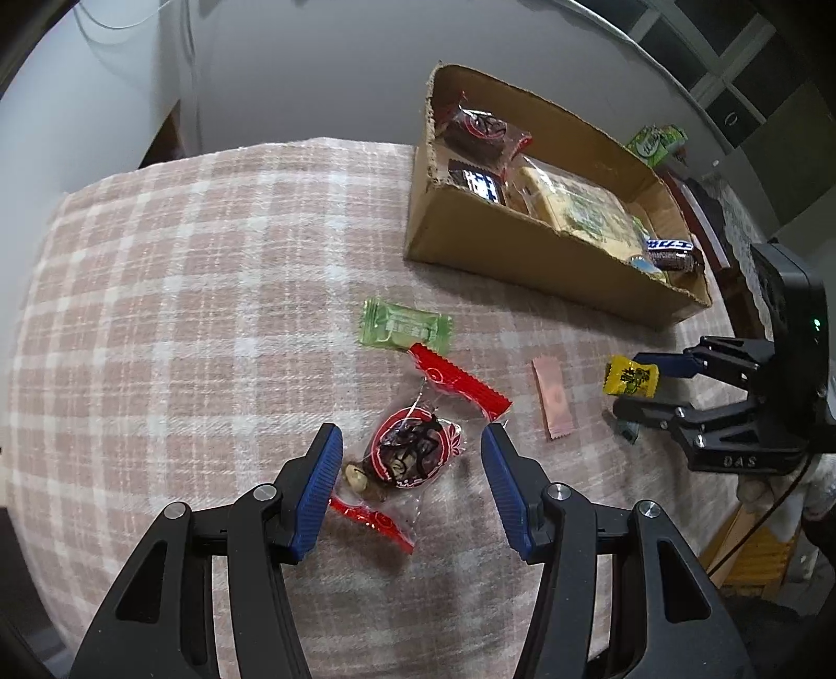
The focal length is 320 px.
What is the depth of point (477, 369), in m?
0.17
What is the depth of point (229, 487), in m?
0.12
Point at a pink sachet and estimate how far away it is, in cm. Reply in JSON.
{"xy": [552, 396], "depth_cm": 17.6}
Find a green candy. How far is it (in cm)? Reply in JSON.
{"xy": [405, 326], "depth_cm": 16.6}
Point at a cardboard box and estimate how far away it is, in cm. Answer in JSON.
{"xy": [522, 250], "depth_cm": 15.8}
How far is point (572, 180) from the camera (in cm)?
20.0
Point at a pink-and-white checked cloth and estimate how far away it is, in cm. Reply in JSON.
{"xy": [183, 288], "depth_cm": 14.2}
